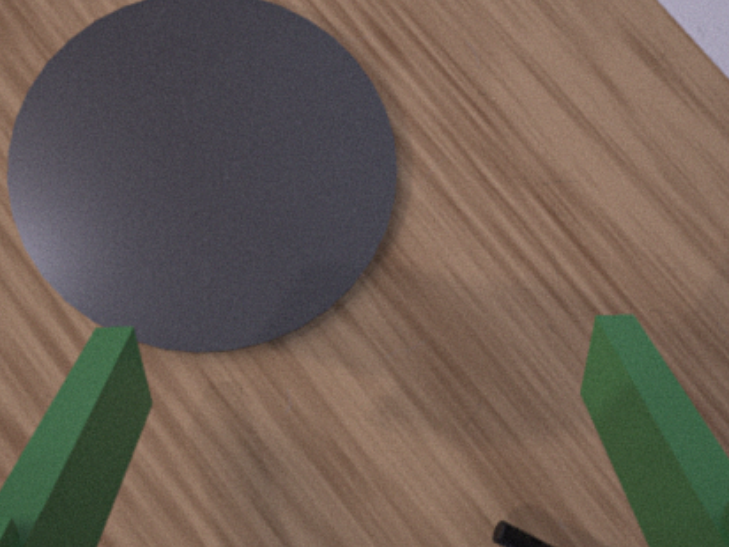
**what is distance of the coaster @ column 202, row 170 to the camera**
6.6 inches

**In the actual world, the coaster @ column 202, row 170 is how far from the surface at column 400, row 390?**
3.0 inches

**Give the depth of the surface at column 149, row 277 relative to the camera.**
6.3 inches

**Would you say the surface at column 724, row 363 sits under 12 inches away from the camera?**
yes

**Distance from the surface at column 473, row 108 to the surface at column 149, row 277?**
3.9 inches

